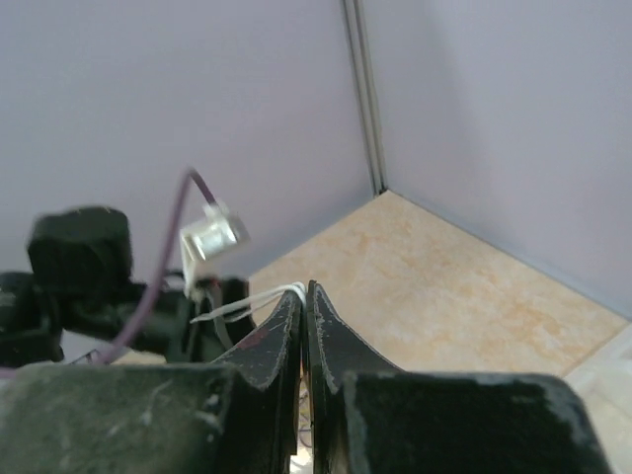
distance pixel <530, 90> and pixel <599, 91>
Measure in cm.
The distance is about 9 cm.
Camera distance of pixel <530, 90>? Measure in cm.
The depth is 53 cm.
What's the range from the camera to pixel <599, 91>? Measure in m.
Looks like 0.46 m.
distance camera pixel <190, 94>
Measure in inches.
Looks like 25 in.
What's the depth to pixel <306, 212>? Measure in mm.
Roughly 898 mm.
